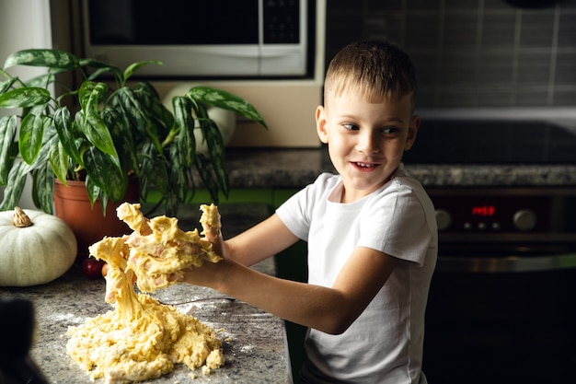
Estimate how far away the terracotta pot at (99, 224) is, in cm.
133.3
